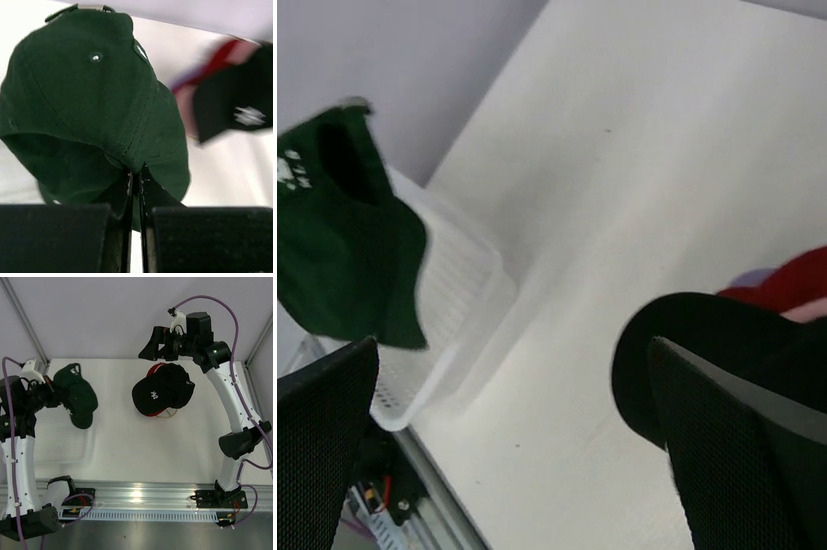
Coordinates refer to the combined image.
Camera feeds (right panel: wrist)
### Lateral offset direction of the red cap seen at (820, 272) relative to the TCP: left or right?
right

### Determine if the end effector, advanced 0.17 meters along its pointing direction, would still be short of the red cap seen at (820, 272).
no

